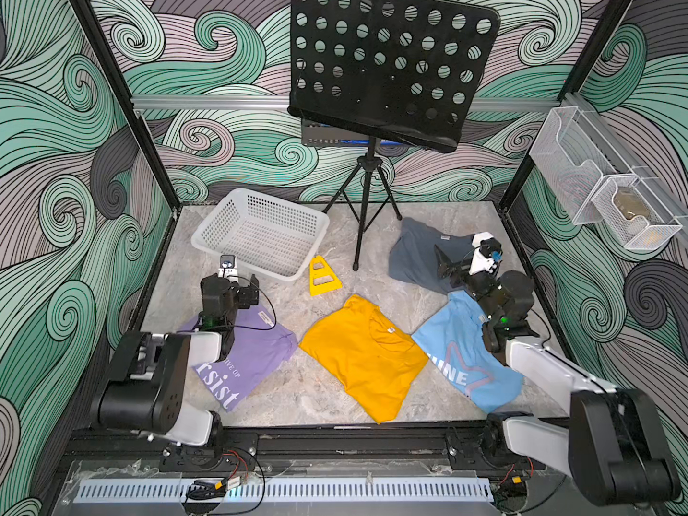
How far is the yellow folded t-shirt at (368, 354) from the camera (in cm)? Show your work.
Opposite edges: (329, 314), (408, 394)
Actual size ≈ 27.5 cm
Apparent size = √((408 − 329)² + (394 − 314)²) = 112 px
Focal length ≈ 350 px
Distance = focal length × actual size ÷ apparent size = 350 × 27.5 ÷ 112 = 85.9 cm
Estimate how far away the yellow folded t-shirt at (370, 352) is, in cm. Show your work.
Opposite edges: (339, 383), (400, 322)
Actual size ≈ 23.0 cm
Apparent size = √((400 − 339)² + (383 − 322)²) = 86 px
Distance = focal length × actual size ÷ apparent size = 350 × 23.0 ÷ 86 = 93.6 cm
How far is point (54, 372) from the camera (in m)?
0.722
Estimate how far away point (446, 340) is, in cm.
88.7
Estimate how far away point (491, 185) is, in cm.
123.3
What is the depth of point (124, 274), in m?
0.976
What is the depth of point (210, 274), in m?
1.051
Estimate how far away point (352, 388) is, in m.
0.821
